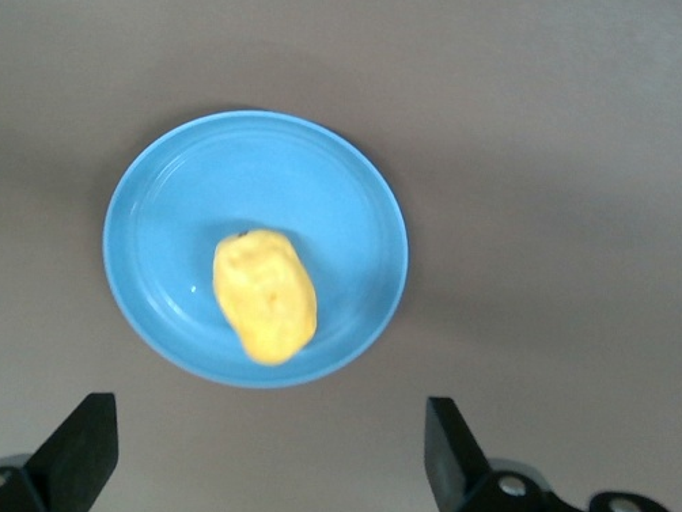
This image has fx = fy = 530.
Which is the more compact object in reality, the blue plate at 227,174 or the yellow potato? The yellow potato.
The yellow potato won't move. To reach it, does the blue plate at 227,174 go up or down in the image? Down.
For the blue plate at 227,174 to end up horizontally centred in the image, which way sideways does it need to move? Right.
